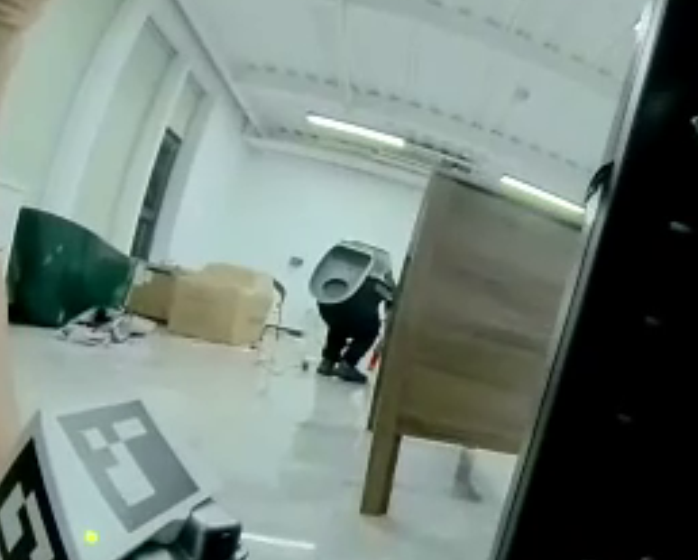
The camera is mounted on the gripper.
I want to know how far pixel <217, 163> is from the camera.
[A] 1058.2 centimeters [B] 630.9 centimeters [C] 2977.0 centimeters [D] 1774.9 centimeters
B

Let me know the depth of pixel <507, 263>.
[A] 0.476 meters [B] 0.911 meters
B

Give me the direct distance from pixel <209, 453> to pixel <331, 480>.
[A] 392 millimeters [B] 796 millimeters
A

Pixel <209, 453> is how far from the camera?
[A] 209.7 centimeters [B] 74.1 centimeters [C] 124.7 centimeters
C

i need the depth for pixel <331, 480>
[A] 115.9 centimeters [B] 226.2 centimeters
A

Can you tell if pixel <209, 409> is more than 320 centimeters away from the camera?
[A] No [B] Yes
A

